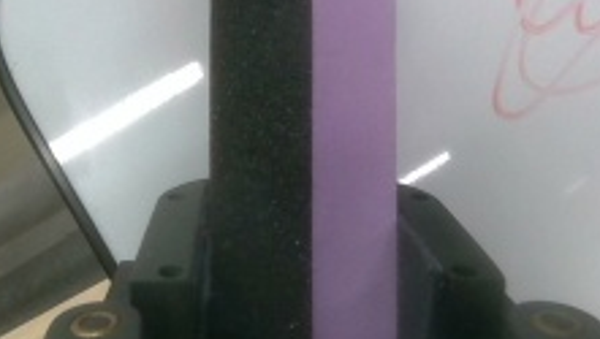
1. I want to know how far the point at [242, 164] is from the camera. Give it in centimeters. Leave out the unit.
8.5
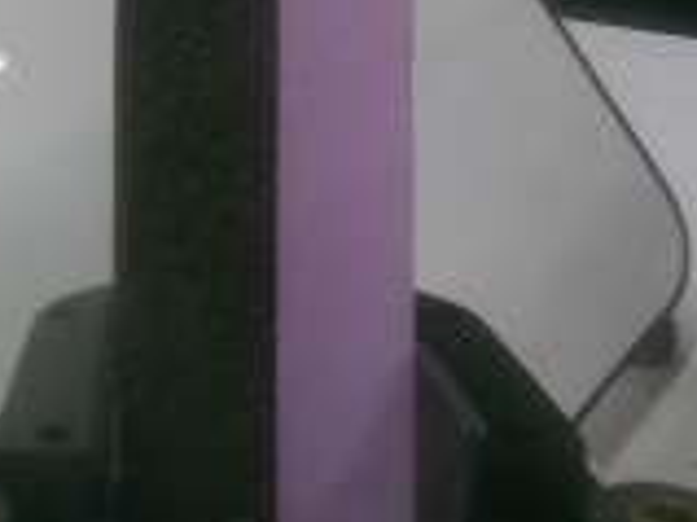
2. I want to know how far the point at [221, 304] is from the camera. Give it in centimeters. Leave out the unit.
8.2
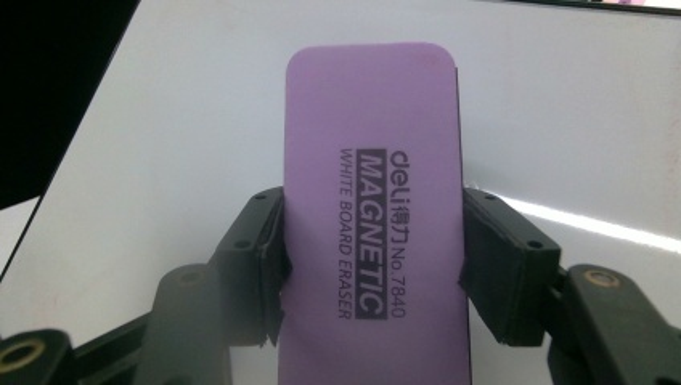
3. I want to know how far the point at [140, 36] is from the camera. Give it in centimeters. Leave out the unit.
26.4
